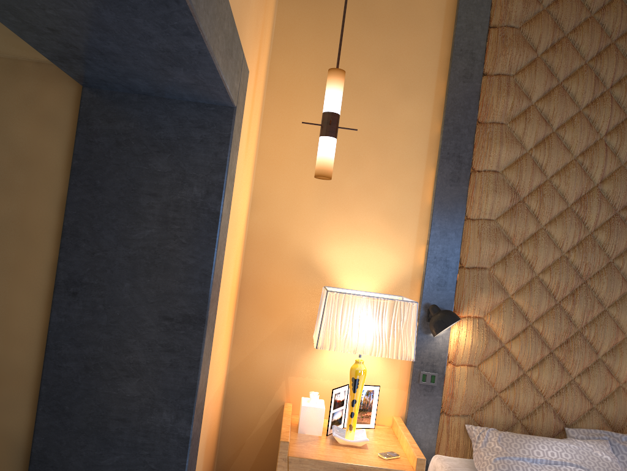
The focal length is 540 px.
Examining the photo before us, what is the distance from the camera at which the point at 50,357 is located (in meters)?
2.03

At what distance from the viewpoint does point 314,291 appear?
10.8 feet

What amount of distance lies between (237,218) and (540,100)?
1.96 m

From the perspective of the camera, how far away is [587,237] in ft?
10.7

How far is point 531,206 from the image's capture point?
128 inches

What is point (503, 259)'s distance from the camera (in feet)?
10.7

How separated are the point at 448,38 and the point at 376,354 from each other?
1992 mm

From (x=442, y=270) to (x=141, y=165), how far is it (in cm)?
192

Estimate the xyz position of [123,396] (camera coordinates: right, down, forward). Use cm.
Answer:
(-71, 56, 203)

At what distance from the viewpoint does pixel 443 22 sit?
3349mm

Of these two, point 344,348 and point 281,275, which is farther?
point 281,275

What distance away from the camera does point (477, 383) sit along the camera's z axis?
3.21 meters

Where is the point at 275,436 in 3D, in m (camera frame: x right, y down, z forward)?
(-0.23, 1.15, 3.28)

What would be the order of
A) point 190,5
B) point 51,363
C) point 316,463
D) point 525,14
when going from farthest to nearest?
1. point 525,14
2. point 316,463
3. point 51,363
4. point 190,5

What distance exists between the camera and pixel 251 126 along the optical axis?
2907mm

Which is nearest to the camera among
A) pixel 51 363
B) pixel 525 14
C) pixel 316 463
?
pixel 51 363

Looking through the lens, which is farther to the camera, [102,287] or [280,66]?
[280,66]

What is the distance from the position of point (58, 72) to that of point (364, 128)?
5.86 feet

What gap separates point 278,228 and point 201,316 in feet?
4.36

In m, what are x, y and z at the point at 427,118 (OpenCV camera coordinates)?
(0.70, -0.79, 3.34)

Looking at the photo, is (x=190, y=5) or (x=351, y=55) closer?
(x=190, y=5)

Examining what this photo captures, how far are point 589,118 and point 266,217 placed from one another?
205 cm

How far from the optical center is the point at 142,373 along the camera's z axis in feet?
6.68
